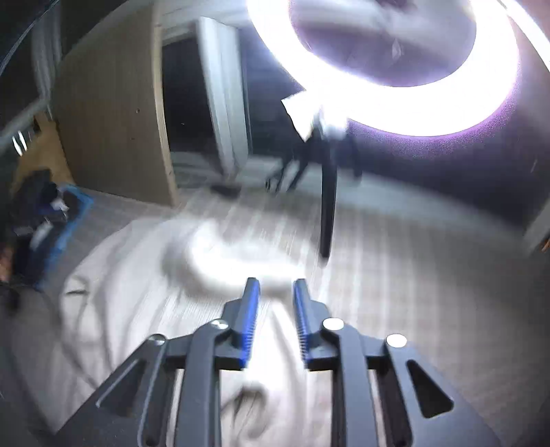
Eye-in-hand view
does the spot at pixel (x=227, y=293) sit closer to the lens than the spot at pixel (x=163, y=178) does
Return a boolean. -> True
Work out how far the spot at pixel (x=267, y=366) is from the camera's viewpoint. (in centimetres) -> Around 23.3 centimeters.
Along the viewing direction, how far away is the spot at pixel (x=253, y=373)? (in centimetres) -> It's about 22.6 centimeters away.
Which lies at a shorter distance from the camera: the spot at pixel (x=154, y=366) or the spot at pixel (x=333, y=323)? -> Pretty sure it's the spot at pixel (x=154, y=366).
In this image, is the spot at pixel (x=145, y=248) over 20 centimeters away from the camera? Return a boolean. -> True
